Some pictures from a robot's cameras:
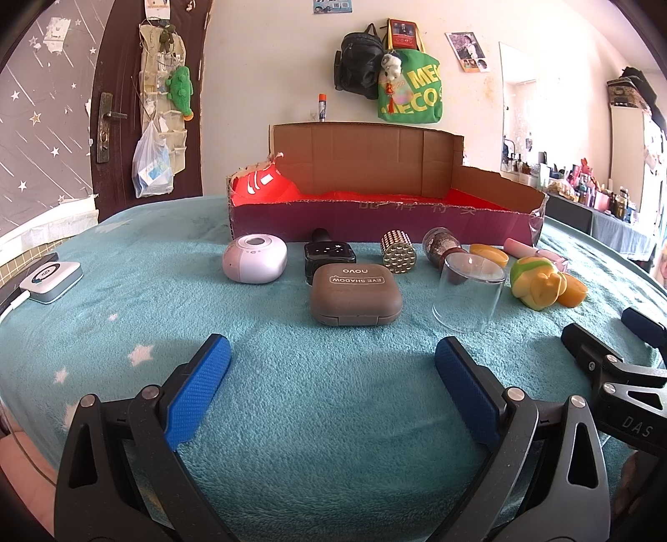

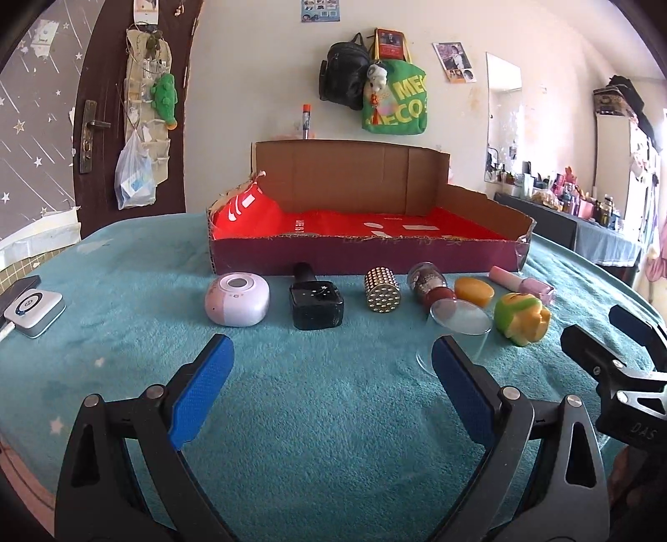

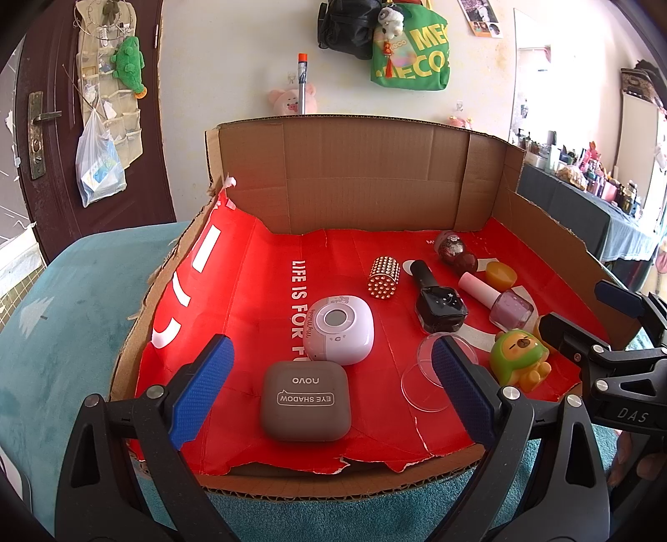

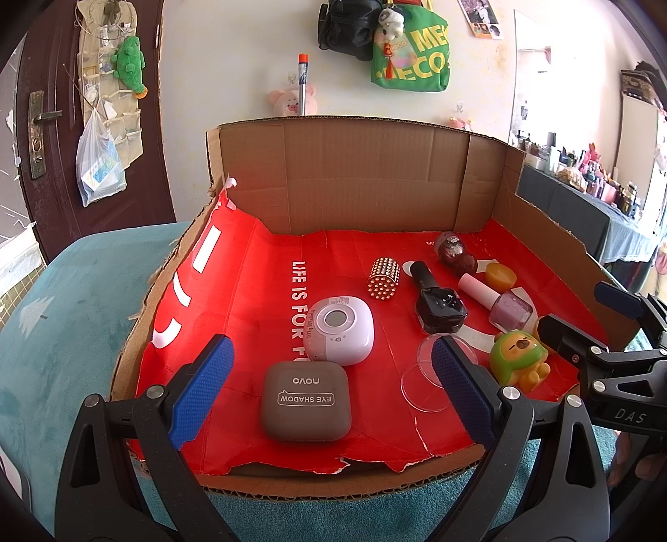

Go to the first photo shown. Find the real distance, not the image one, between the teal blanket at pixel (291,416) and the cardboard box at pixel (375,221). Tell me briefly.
Roughly 184 mm in a straight line.
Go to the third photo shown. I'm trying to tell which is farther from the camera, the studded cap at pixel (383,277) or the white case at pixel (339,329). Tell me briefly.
That's the studded cap.
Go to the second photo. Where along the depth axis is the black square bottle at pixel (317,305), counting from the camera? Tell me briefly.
That's 162 mm.
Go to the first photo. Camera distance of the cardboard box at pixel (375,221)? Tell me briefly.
It's 229 mm away.
